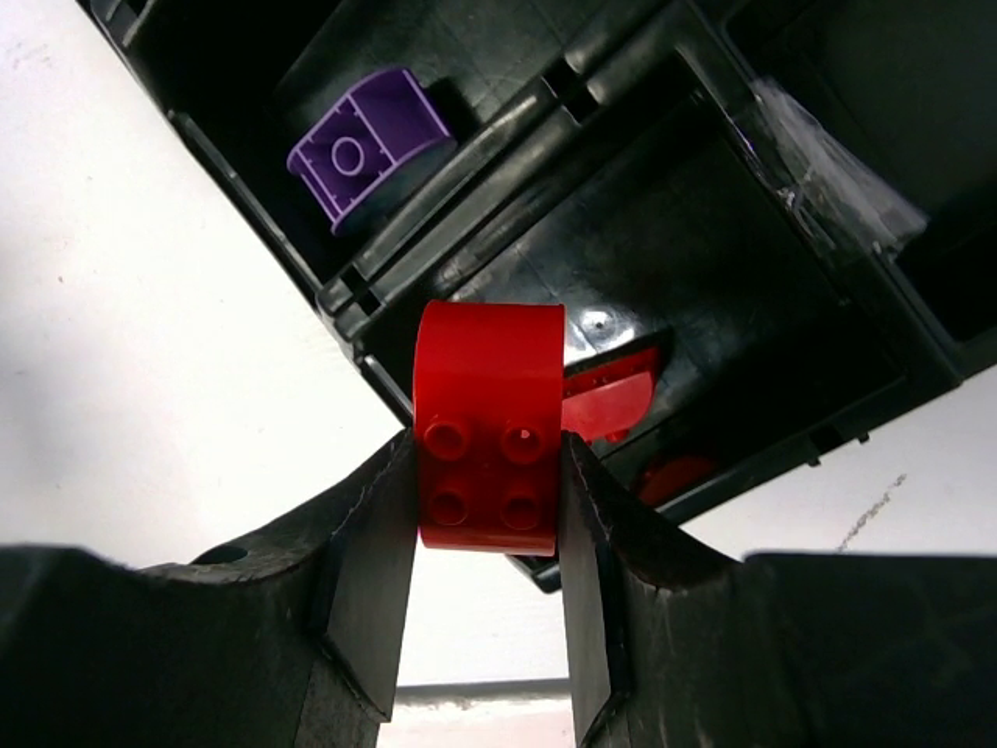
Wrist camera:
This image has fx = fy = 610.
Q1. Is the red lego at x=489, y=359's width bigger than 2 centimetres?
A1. yes

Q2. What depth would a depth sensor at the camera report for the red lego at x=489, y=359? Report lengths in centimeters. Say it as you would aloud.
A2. thirteen centimetres

